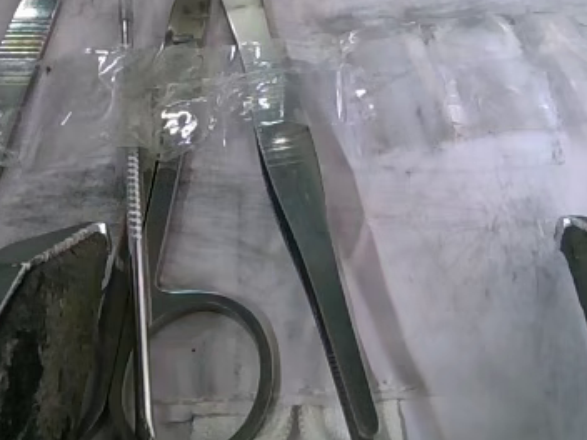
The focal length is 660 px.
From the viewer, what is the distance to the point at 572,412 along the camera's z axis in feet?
0.272

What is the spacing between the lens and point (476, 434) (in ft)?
0.268

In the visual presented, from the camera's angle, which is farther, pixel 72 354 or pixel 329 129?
pixel 329 129

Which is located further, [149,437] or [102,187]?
[102,187]

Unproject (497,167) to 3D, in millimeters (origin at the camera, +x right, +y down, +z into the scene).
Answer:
(33, -9, 108)

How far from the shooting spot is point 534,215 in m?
0.102

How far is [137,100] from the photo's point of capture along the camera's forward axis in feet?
0.409

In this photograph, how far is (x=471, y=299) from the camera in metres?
0.094

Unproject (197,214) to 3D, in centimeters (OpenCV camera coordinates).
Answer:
(-1.5, -0.1, 10.6)

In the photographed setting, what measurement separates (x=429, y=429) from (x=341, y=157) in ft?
0.156

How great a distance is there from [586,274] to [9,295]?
0.238 feet

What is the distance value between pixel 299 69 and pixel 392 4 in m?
0.030

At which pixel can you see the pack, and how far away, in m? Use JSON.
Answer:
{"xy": [406, 207], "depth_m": 0.104}

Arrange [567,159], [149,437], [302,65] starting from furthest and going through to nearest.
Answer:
[302,65]
[567,159]
[149,437]

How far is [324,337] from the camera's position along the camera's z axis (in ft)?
0.299

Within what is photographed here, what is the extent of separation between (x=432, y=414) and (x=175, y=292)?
0.130ft

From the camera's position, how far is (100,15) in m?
0.146

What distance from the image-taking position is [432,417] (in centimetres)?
8.3
